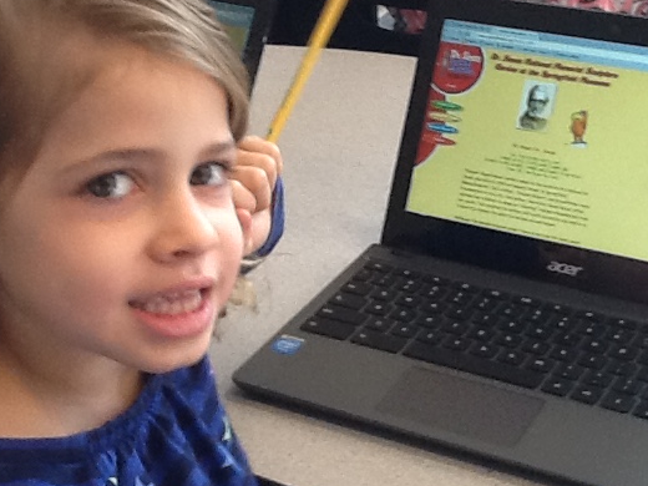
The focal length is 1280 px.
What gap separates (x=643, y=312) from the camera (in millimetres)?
1106

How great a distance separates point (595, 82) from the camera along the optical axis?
1133 mm

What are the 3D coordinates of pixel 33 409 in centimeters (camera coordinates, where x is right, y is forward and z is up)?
(-19, 83, -11)

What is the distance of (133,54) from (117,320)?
16 cm

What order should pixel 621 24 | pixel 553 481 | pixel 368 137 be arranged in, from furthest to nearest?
pixel 368 137 > pixel 621 24 > pixel 553 481

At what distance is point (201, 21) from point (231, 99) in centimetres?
6

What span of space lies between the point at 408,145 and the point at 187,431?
0.41 meters

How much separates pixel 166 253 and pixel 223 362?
0.35 metres

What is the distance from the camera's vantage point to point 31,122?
0.78m

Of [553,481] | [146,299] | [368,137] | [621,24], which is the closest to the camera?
[146,299]

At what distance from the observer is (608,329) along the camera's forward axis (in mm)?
1082

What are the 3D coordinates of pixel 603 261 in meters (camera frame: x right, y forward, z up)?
(0.25, 1.13, -0.02)

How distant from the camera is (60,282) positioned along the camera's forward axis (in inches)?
30.5

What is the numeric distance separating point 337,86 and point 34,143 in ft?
3.20

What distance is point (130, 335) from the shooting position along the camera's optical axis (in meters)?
0.77

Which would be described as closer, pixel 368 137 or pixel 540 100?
pixel 540 100

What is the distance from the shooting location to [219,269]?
31.1 inches

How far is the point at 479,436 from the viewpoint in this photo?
97 cm

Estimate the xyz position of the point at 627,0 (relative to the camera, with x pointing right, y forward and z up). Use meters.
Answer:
(0.48, 1.99, 0.38)

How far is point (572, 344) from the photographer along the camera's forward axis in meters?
1.07

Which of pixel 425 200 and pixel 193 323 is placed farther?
pixel 425 200

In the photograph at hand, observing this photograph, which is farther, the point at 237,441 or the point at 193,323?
the point at 237,441
